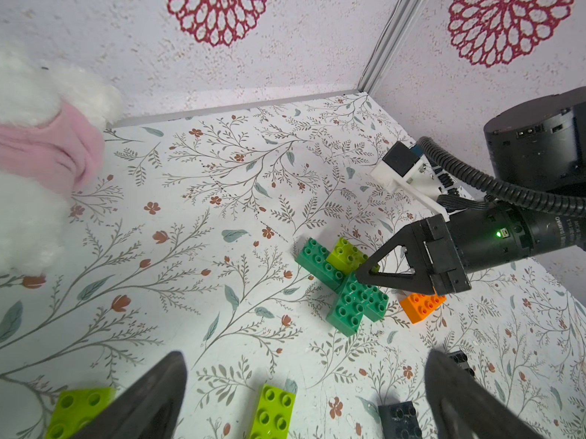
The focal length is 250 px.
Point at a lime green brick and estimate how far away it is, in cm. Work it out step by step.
Pixel: (272, 416)
Edge pixels: (254, 415), (289, 422)
Apparent size = √((289 - 254)² + (422 - 415)²) = 36 px
True size ≈ 3.1 cm
Distance from the camera = focal length · true size / apparent size = 250 · 3.1 / 36 = 21.5 cm
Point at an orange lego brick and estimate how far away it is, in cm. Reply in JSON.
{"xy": [419, 305], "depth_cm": 34.3}
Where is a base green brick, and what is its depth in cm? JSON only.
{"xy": [312, 255], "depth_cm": 32.3}
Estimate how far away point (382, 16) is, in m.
0.599
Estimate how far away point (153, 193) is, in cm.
31.3
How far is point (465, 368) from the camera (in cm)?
31.8
